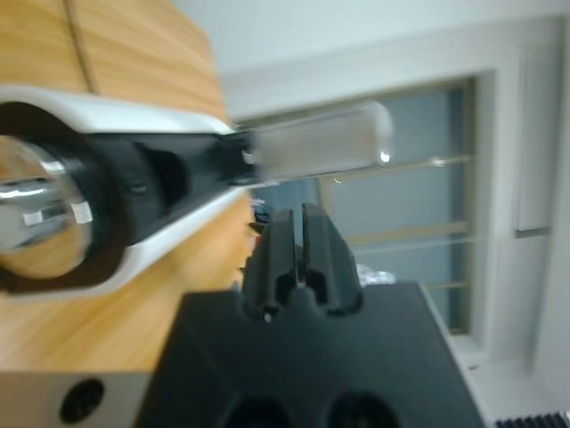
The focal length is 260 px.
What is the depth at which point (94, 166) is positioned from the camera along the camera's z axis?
4.44 inches

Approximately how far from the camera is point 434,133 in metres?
1.903

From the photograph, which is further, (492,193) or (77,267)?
(492,193)

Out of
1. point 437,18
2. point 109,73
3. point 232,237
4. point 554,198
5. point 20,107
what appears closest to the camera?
point 20,107

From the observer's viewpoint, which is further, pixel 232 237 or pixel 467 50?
pixel 467 50

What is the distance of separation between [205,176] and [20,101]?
3.71 inches

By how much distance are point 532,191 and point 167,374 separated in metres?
2.318

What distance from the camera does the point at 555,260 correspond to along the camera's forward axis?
1726 mm

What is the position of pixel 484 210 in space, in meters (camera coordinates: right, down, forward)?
(1.372, -0.143, 1.865)

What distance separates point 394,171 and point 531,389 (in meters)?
2.011

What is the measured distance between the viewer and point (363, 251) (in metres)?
2.213

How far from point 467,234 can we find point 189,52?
2214 millimetres

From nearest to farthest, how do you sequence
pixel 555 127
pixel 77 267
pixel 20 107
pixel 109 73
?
1. pixel 20 107
2. pixel 77 267
3. pixel 109 73
4. pixel 555 127

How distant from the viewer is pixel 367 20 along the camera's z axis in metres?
1.507

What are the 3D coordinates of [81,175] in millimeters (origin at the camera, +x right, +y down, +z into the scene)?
(-88, -23, 110)

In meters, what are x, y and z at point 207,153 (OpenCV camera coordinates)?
(-0.060, -0.056, 0.191)

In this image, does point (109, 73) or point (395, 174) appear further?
point (395, 174)

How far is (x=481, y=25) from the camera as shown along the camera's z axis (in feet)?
4.727

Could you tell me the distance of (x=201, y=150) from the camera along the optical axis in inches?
7.25

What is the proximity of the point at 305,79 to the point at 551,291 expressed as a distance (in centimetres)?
220.3

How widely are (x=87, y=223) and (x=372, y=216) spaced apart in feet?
7.028

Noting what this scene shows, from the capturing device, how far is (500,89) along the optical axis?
154.7 cm

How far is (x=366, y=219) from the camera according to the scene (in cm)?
213.1
